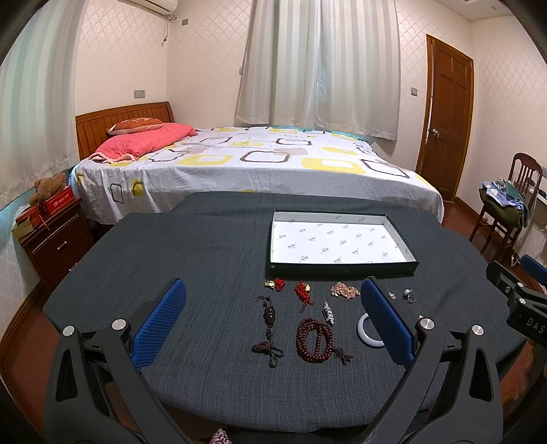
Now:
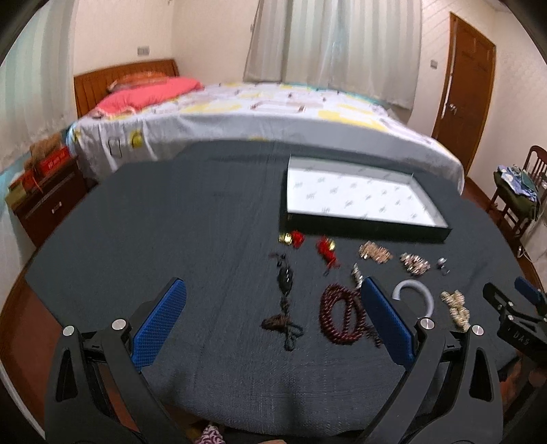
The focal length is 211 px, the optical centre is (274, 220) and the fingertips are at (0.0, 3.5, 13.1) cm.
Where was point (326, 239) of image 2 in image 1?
[302, 283]
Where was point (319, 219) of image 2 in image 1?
[298, 266]
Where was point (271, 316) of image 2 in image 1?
[259, 342]
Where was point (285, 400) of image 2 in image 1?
[271, 403]
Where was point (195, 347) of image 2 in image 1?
[202, 366]
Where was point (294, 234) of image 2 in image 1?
[277, 281]
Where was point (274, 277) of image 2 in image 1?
[261, 314]
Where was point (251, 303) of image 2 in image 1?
[244, 334]
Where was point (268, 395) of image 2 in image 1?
[258, 399]
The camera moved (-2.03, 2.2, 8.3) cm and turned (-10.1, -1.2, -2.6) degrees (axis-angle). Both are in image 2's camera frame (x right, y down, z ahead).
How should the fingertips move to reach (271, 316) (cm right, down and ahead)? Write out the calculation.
In image 1: (259, 342)
Lens distortion: too large to triangulate
Estimated depth ≈ 22.1 cm
Right of the camera ≈ -0.2 cm
Down from the camera ≈ 10.8 cm
From the fingertips = (right, down, depth) - fingertips = (-0.2, 10.8, 22.1) - (0.0, 3.5, 13.1) = (-0.2, 7.3, 9.0) cm
Between the fingers? no
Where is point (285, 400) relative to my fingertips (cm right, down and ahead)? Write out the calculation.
In image 1: (271, 403)
Lens distortion: too large to triangulate
Estimated depth ≈ 14.7 cm
Right of the camera ≈ 1.1 cm
Down from the camera ≈ 17.2 cm
From the fingertips = (right, down, depth) - fingertips = (1.1, 17.2, 14.7) - (0.0, 3.5, 13.1) = (1.1, 13.7, 1.6) cm
Between the fingers? no
